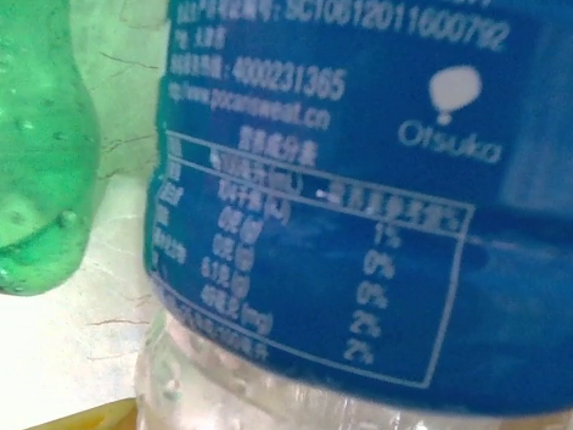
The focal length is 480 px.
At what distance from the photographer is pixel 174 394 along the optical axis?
7.2 centimetres

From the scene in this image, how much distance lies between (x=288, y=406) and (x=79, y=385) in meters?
0.080

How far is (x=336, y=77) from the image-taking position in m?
0.054

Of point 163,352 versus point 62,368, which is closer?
point 163,352

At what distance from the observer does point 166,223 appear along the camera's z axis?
0.231ft

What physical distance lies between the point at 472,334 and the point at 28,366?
0.370 ft

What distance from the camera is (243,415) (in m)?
0.065

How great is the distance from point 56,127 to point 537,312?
77 millimetres

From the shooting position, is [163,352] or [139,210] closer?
[163,352]

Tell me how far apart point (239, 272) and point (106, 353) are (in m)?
0.073

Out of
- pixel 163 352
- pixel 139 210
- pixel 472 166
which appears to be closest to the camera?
pixel 472 166

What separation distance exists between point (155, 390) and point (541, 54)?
0.235ft

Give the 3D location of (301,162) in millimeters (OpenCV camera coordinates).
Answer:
(2, -6, 56)

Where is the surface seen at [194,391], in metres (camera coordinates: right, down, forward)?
(-0.014, 0.026, 0.070)

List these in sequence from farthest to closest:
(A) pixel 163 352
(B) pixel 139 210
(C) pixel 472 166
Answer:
1. (B) pixel 139 210
2. (A) pixel 163 352
3. (C) pixel 472 166

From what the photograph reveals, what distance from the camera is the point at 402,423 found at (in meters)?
0.058

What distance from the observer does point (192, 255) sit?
0.066 meters

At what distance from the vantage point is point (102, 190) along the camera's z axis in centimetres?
11.1

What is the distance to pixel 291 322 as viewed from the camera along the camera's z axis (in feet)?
0.188

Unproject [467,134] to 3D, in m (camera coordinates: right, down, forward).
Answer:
(0.020, -0.009, 0.053)

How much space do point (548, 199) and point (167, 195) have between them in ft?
0.166

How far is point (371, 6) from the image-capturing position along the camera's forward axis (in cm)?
5.2

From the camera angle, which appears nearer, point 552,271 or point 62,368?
point 552,271
